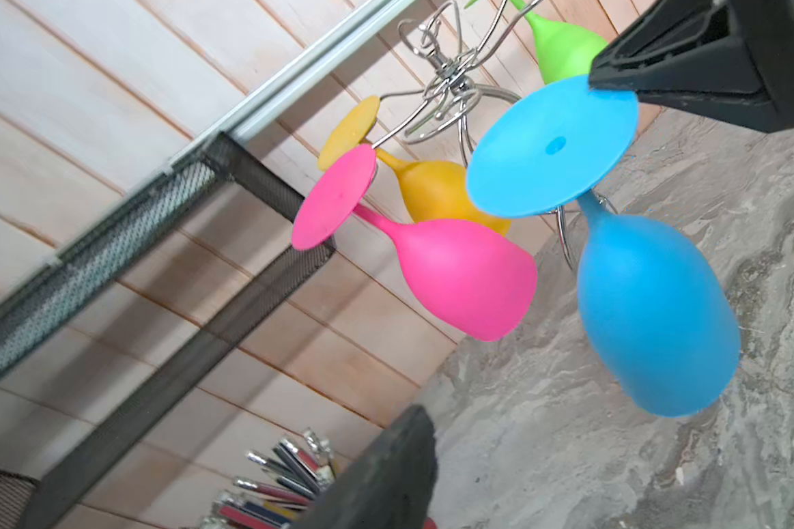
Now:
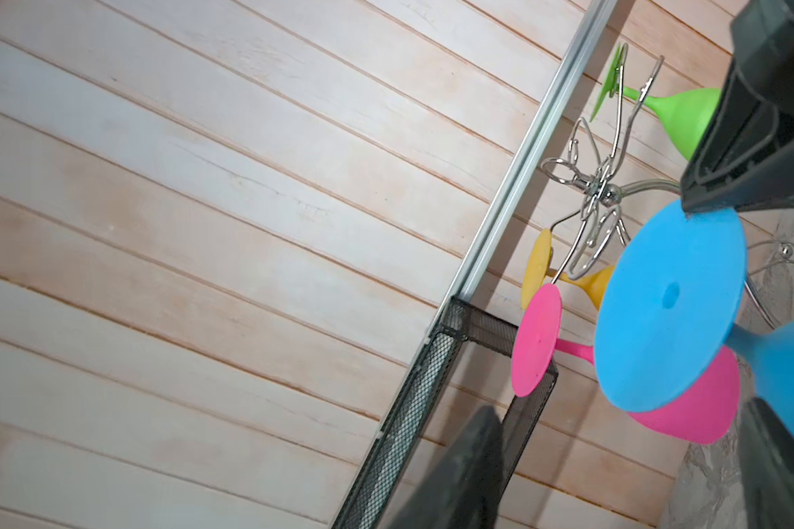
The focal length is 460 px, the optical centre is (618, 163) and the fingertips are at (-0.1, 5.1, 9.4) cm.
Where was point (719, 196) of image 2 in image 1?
[629, 77]
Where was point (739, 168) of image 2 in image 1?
[655, 58]
